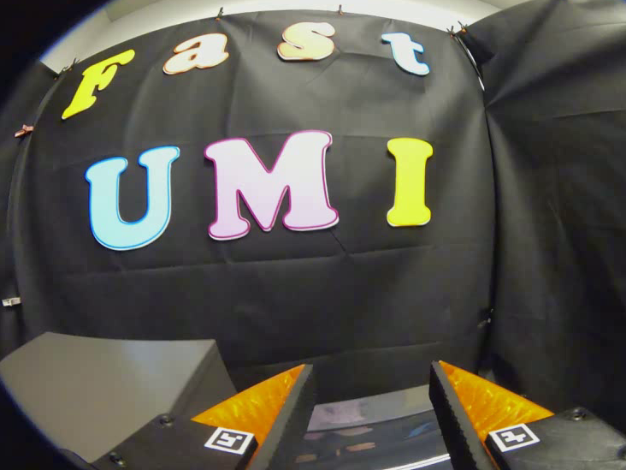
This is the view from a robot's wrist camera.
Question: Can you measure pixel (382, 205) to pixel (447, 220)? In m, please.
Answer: 0.231 m

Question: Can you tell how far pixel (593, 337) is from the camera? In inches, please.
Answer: 17.1 in

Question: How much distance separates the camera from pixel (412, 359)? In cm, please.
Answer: 82.4 cm

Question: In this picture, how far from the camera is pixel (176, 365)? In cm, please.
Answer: 25.9 cm

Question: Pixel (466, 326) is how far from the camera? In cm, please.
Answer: 84.3 cm

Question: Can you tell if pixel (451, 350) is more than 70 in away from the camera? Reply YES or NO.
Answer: NO

